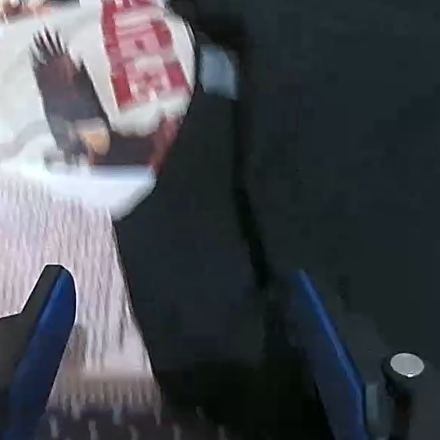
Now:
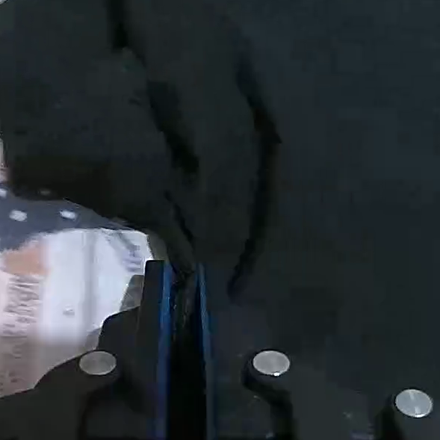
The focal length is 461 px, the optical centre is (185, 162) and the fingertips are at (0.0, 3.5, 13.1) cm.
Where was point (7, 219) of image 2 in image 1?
[165, 432]
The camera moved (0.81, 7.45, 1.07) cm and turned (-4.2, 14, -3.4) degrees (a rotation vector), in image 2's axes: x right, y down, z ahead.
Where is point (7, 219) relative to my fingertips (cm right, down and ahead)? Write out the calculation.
In image 1: (165, 432)
Lens distortion: too large to triangulate
Estimated depth ~ 14.5 cm
Right of the camera ~ -6.0 cm
Down from the camera ~ 1.9 cm
From the fingertips = (right, down, depth) - fingertips = (-6.0, 1.9, 14.5) - (0.0, 3.5, 13.1) = (-6.0, -1.6, 1.4) cm
Between the fingers? no
